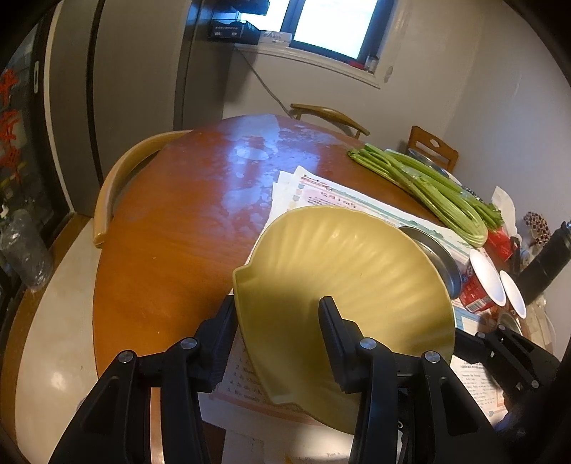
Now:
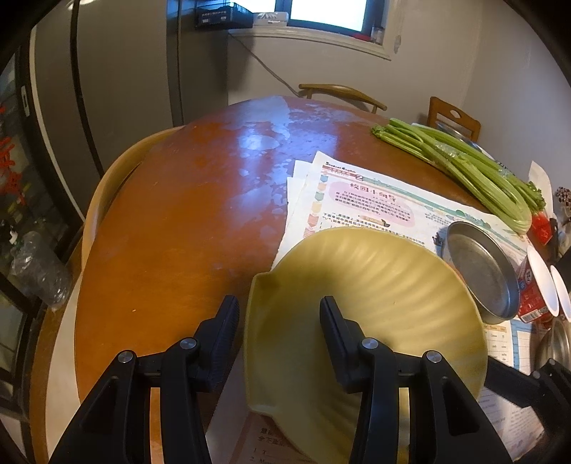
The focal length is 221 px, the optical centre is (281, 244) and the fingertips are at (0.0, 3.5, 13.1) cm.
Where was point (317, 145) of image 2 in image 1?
[299, 161]
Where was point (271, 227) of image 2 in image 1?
[259, 215]
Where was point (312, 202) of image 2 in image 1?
[289, 201]
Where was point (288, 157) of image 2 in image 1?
[274, 168]
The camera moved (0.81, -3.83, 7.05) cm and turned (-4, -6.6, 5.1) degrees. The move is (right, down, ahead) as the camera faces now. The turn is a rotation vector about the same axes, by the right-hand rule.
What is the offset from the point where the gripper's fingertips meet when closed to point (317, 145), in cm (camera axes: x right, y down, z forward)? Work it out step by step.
Same point in image 1: (299, 161)
Lens distortion: small
With the camera's turn undone = (299, 161) rotated by (4, 6.6, -5.1) degrees = (317, 139)
Parallax in y = 139 - 145 = -6 px, too small to triangulate
Estimated depth ≈ 31.6 cm
Right of the camera ≈ 5.5 cm
Down from the camera ≈ -15.3 cm
Offset = (right, down, depth) - fingertips = (5.5, -15.3, 31.6) - (0.0, 3.5, 13.1) = (5.5, -18.8, 18.5) cm
If I closed now, would that point be between the fingertips? no
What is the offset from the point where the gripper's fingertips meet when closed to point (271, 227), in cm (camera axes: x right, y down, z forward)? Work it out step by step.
Same point in image 1: (259, 215)
Lens distortion: small
With the camera's turn undone = (259, 215) rotated by (4, 6.6, -5.1) degrees = (281, 200)
Parallax in y = 200 - 227 = -27 px
Pixels from centre = 200 - 244 = -44 px
Depth = (focal length * move down - pixels from centre * move ahead) / parallax = (221 * (-3.83) - (-44) * 7.05) / (-27) = (-846.43 - (-310.2)) / (-27) = -536.23 / (-27) = 19.9 cm
Right of the camera = (x - centre x) * depth / focal length = (271 - 281) * 19.9 / 221 = -0.9 cm
Down from the camera = (y - centre y) * depth / focal length = (227 - 244) * 19.9 / 221 = -1.5 cm
Offset = (right, down, depth) - fingertips = (-0.9, -1.5, 19.9) - (0.0, 3.5, 13.1) = (-0.9, -5.0, 6.8) cm
If I closed now, would that point be between the fingertips? no
